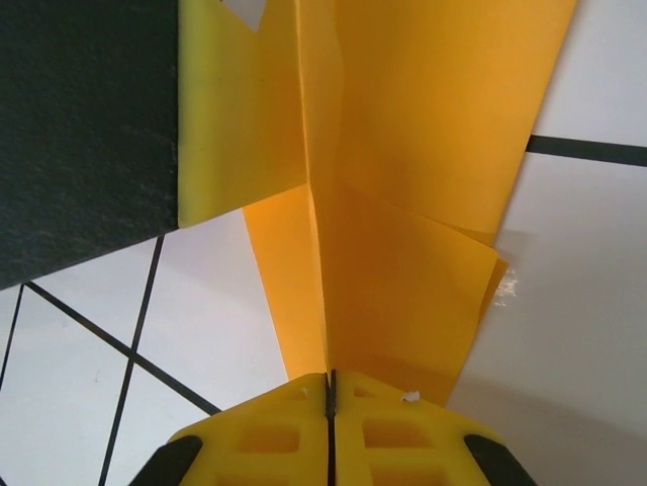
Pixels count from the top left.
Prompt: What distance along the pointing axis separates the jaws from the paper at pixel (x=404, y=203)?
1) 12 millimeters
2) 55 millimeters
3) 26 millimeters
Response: 3

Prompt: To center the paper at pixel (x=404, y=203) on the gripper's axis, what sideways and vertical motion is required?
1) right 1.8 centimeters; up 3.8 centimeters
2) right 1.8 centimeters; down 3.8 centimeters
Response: 1

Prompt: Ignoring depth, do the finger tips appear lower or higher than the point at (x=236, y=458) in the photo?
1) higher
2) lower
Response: 1

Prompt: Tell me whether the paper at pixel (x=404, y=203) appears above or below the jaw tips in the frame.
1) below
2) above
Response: 2

